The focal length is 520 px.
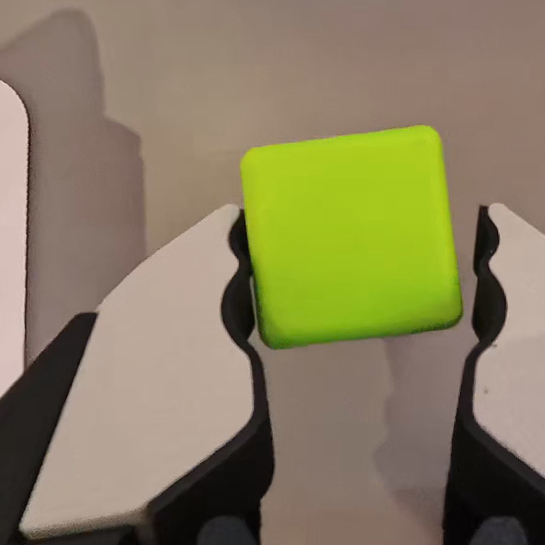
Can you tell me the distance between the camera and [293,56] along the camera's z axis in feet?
0.91

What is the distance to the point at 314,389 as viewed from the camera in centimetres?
27.3

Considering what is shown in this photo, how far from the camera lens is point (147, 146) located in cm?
29.4

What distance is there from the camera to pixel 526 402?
70mm

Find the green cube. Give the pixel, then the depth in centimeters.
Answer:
[349, 237], 10.2 centimeters

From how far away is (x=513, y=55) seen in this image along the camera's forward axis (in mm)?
249

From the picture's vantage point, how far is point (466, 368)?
3.03 inches

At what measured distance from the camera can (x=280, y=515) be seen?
0.910ft

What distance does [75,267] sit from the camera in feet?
0.99
